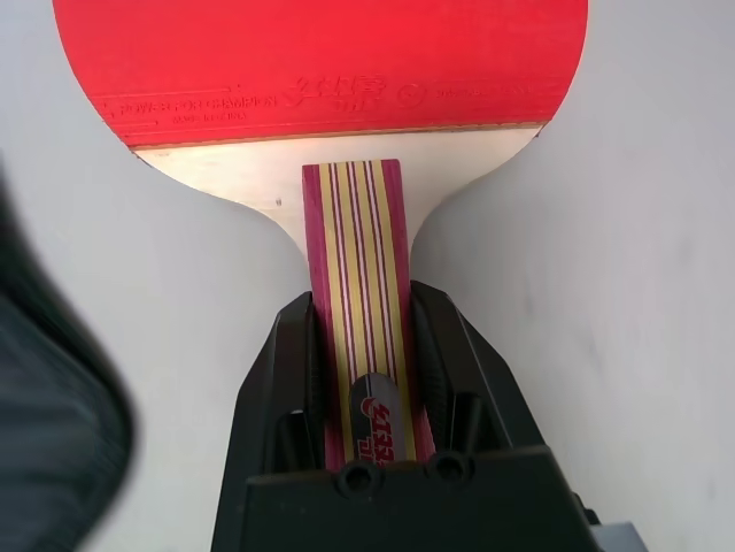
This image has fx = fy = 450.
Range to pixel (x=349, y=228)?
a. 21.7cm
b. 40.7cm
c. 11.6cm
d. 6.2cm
c. 11.6cm
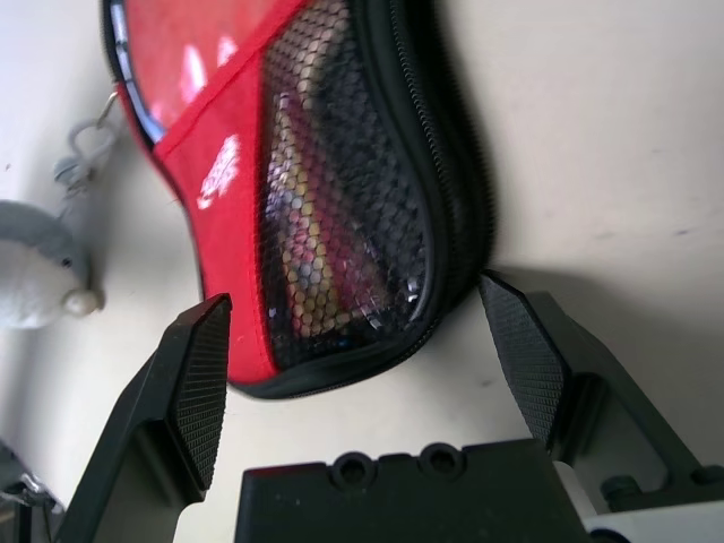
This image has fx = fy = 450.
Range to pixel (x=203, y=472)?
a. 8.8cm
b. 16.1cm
a. 8.8cm
